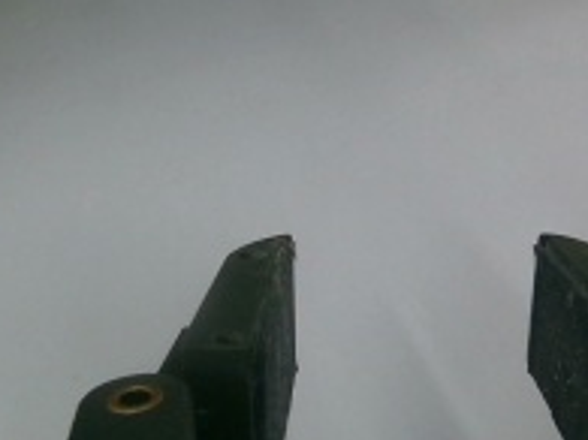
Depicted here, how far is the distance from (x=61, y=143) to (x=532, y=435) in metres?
0.190

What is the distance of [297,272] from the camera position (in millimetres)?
190

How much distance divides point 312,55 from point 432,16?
0.046 meters

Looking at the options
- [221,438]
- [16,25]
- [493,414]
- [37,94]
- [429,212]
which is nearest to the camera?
[221,438]

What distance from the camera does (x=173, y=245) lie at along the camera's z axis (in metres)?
0.209

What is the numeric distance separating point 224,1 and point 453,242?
14.9 cm

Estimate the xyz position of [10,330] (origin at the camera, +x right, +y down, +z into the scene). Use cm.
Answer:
(-8.6, 3.4, 20.8)

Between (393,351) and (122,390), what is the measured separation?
0.107 metres

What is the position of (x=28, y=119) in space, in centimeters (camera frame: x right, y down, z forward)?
(-10.0, -3.8, 26.3)

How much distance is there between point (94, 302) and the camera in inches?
8.06

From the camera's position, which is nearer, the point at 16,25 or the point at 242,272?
the point at 242,272

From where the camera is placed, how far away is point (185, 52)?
0.260 metres

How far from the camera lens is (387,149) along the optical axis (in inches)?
8.15

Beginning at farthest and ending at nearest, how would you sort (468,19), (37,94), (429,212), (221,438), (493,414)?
(37,94) → (468,19) → (429,212) → (493,414) → (221,438)

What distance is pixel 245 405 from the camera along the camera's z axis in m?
0.073

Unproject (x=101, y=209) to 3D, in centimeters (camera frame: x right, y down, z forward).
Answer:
(-6.3, -0.3, 22.6)

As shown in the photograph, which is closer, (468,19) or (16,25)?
(468,19)

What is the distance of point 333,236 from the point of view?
0.636 feet

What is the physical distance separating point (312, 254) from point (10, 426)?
0.097m

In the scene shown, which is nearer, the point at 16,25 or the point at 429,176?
the point at 429,176

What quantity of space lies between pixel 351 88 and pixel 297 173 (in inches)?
1.51

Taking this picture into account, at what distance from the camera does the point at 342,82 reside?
0.751ft

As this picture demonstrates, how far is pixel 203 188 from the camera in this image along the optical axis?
0.219 metres
